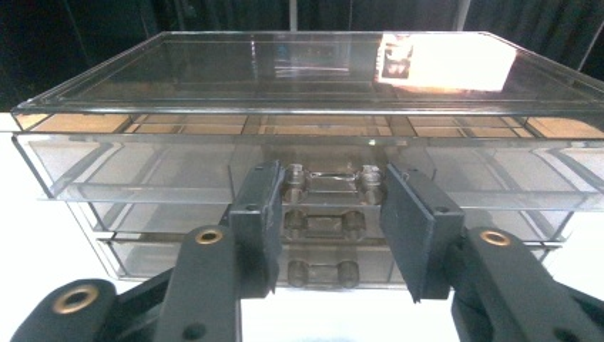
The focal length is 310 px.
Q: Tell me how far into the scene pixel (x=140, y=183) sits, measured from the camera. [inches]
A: roughly 3.8 inches
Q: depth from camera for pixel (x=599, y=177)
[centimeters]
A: roughly 9.3 centimeters
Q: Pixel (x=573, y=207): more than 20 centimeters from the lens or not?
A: nope
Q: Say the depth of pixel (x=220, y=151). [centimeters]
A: roughly 9.1 centimeters
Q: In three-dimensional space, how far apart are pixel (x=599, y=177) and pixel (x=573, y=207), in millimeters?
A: roughly 12 millimeters
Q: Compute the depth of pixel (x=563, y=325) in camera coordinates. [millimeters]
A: roughly 48 millimeters
